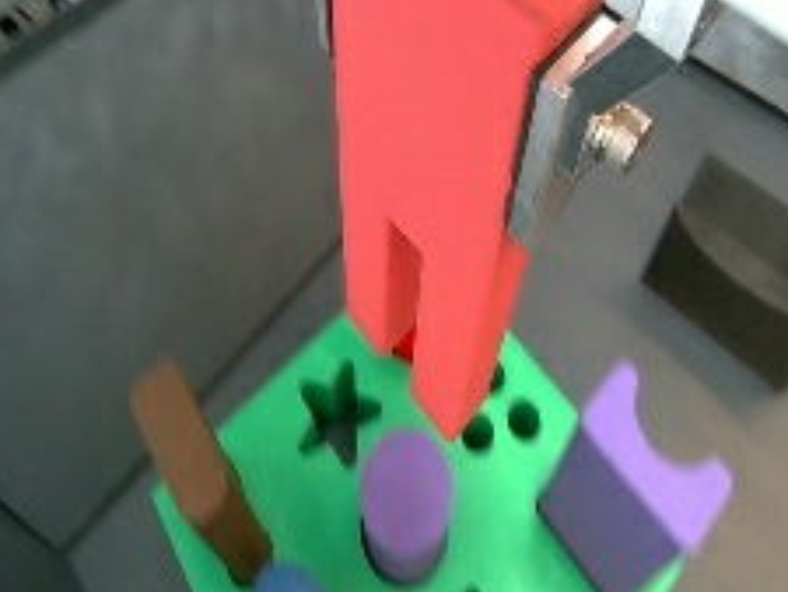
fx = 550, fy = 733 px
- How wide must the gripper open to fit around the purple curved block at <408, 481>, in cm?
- 4.5 cm
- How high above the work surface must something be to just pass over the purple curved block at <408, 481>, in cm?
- 10.0 cm
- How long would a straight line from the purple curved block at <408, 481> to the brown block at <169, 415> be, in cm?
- 12.2 cm
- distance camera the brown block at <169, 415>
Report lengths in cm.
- 25.2 cm
